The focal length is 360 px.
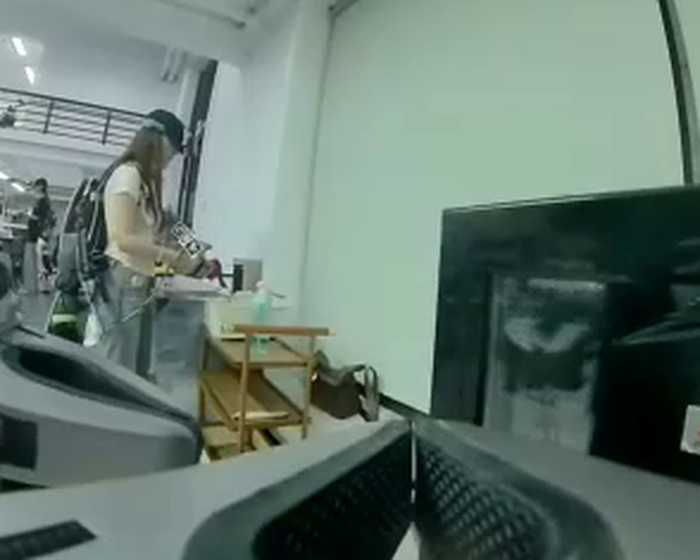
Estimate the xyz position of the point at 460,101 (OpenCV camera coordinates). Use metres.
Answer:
(0.360, -0.601, 1.072)

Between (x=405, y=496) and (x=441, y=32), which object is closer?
(x=405, y=496)

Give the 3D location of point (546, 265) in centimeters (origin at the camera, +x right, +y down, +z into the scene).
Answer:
(9.6, -0.5, 16.0)

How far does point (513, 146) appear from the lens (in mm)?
919

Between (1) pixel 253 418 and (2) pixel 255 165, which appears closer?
(1) pixel 253 418

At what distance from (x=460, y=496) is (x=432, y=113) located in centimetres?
131.1

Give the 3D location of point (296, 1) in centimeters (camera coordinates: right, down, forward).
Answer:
(-38.4, -162.1, 178.1)

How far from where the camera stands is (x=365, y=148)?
150.9 centimetres

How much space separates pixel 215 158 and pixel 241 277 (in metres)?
1.374

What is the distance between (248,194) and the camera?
2.135 metres

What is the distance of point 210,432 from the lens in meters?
1.701

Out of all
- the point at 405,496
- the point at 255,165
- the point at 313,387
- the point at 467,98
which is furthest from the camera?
the point at 255,165

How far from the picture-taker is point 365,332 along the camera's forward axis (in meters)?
1.502

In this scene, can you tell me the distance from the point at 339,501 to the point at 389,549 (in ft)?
0.110

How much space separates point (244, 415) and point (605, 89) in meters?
1.476

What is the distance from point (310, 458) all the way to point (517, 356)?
0.133 meters

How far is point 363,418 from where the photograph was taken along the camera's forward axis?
1470 mm

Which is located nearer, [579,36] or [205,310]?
[579,36]

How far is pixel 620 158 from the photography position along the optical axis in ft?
2.198

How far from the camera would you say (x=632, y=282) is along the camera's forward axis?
12.4 cm

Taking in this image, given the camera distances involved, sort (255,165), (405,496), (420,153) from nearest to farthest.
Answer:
(405,496)
(420,153)
(255,165)

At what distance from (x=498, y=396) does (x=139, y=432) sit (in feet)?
0.564

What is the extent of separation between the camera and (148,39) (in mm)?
2117
